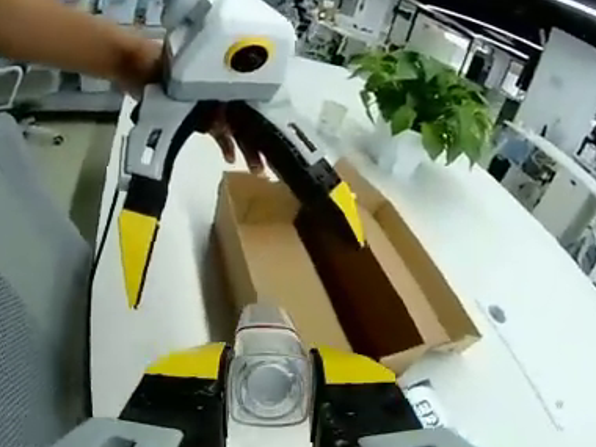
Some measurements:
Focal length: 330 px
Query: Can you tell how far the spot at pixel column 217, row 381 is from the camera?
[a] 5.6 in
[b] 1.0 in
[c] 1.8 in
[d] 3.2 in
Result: d
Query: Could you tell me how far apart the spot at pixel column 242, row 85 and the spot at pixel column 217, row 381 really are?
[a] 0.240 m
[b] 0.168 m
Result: b
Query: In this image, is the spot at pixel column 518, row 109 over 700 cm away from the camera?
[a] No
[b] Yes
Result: a
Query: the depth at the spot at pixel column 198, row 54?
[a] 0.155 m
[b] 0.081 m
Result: a
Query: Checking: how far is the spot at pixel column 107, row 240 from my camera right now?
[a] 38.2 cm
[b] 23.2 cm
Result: a
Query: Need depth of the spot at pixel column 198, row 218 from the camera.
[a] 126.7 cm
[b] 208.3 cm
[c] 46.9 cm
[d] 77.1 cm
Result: c
